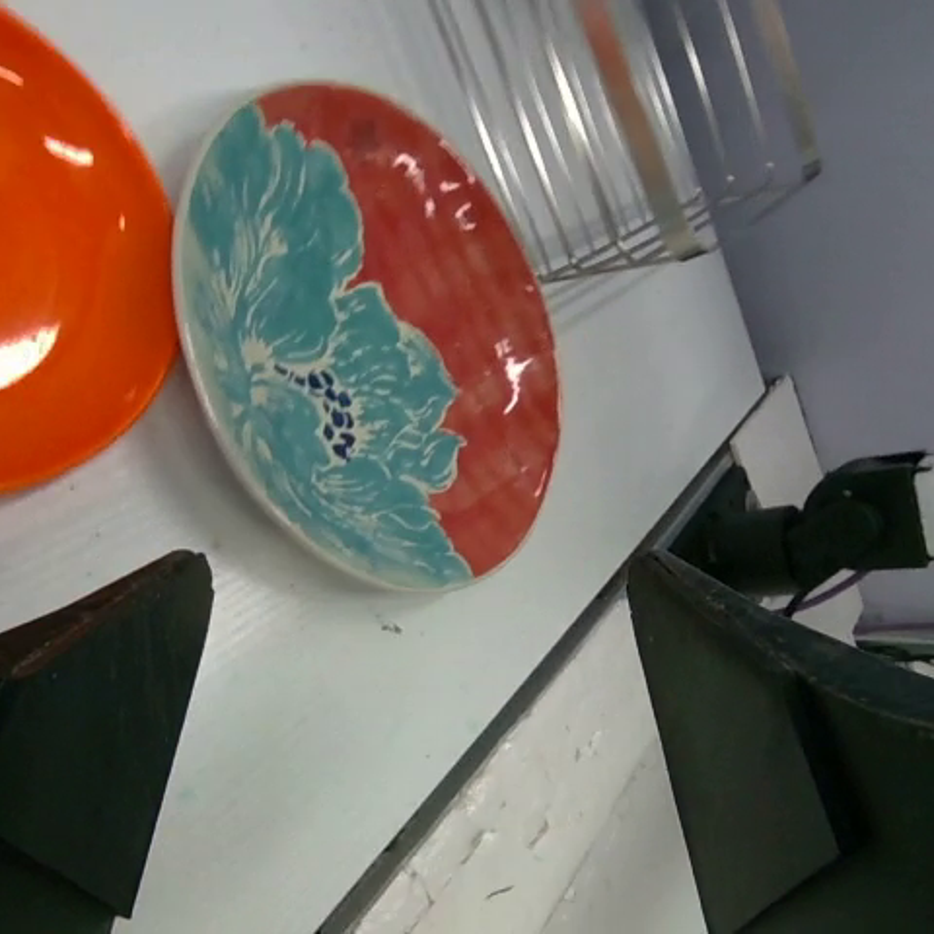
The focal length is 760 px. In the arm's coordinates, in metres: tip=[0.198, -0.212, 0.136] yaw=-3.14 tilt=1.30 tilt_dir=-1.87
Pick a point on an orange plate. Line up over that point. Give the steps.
Orange plate: at (0, 325)
Spot straight below the gripper: (123, 611)
Offset right in the picture: about -0.050 m
Offset up in the picture: about 0.078 m
Picture right, in the arm's axes = (cos(yaw), sin(yaw)) = (cos(-3.14), sin(-3.14)) = (-1.000, -0.002)
Picture up, in the arm's axes = (-sin(yaw), cos(yaw)) = (0.002, -1.000)
Move = offset right * picture right + offset up * picture up = -0.050 * (-1.000, -0.002) + 0.078 * (0.002, -1.000) = (0.050, -0.078) m
Goal = tip + move = (0.198, -0.212) + (0.050, -0.078) = (0.248, -0.290) m
Length of the move = sqrt(0.050^2 + (-0.078)^2) = 0.093 m
Lined up before moving (within 0.02 m)? 0.093 >= 0.02, so no
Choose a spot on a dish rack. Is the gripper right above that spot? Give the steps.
Dish rack: at (641, 125)
Spot straight below the gripper: (123, 611)
Offset right in the picture: about 0.148 m
Offset up in the picture: about 0.209 m
Picture right, in the arm's axes = (cos(yaw), sin(yaw)) = (cos(-3.14), sin(-3.14)) = (-1.000, -0.002)
Picture up, in the arm's axes = (-sin(yaw), cos(yaw)) = (0.002, -1.000)
Move = offset right * picture right + offset up * picture up = 0.148 * (-1.000, -0.002) + 0.209 * (0.002, -1.000) = (-0.148, -0.209) m
Goal = tip + move = (0.198, -0.212) + (-0.148, -0.209) = (0.050, -0.421) m
Length of the move = sqrt((-0.148)^2 + (-0.209)^2) = 0.256 m
Lined up (within 0.02 m)? 0.256 >= 0.02, so no
